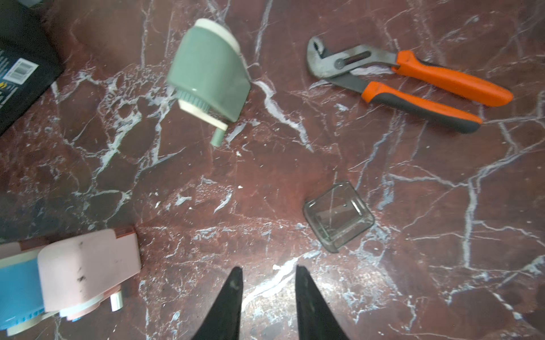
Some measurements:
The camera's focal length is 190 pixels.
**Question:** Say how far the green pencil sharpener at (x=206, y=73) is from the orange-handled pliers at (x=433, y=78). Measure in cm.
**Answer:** 22.9

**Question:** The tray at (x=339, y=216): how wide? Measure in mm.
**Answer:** 65

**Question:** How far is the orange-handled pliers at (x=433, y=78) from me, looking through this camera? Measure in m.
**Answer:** 0.198

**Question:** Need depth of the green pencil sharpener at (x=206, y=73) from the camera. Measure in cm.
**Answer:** 17.6

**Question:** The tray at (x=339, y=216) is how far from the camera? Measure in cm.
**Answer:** 22.0

